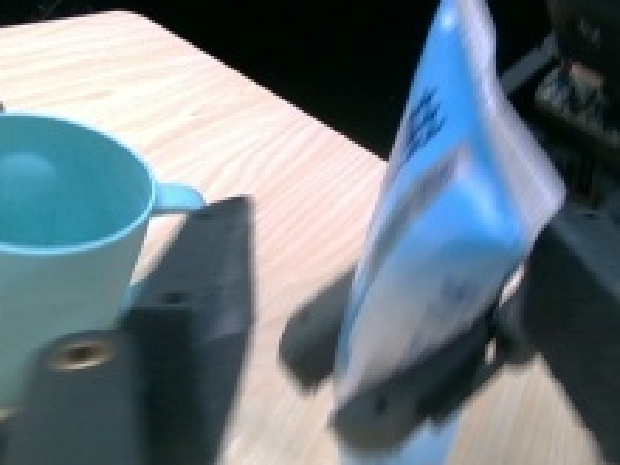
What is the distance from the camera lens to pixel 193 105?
516mm

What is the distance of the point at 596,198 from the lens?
0.505 ft

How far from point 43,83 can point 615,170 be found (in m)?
0.432

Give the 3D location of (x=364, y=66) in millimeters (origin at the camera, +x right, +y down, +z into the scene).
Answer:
(101, -305, 1105)

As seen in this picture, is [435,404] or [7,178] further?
[7,178]

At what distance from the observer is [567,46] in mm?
147

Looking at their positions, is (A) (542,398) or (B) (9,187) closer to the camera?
(B) (9,187)

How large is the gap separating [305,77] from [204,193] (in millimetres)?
794

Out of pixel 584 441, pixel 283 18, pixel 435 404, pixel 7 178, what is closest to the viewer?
pixel 435 404

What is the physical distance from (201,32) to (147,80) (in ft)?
2.600

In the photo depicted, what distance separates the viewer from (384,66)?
1.085m

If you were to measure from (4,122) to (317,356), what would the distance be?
0.180 metres

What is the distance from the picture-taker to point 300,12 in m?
1.125

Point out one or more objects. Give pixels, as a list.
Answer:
- teal cup (21, 246)

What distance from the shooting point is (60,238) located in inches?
11.71

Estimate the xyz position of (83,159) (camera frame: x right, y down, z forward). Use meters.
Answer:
(-0.102, -0.033, 0.278)

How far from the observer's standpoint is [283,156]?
50.7 centimetres

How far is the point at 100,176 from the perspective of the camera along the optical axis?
28.0 centimetres
